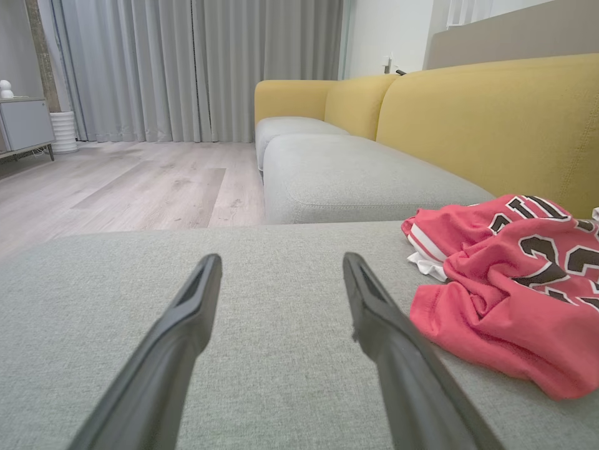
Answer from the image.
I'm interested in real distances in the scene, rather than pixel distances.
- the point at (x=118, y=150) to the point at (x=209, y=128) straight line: 103.3 cm
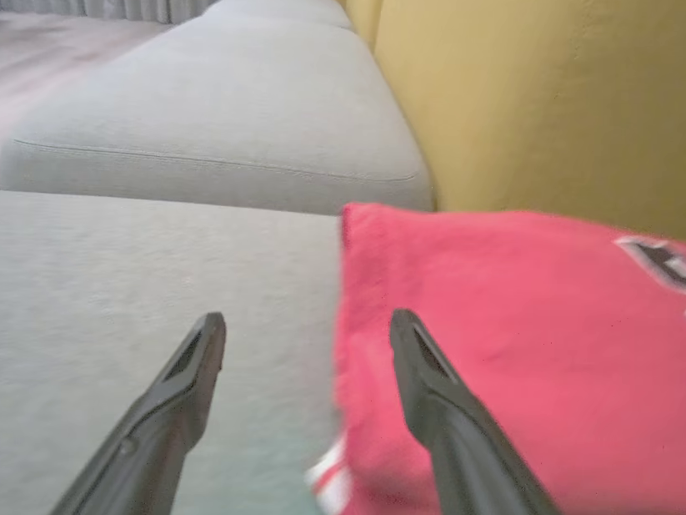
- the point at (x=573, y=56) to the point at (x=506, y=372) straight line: 34.1 cm
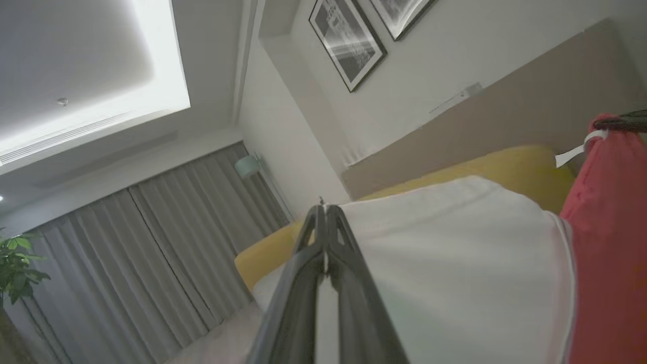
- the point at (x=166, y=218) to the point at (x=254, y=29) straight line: 247.4 cm
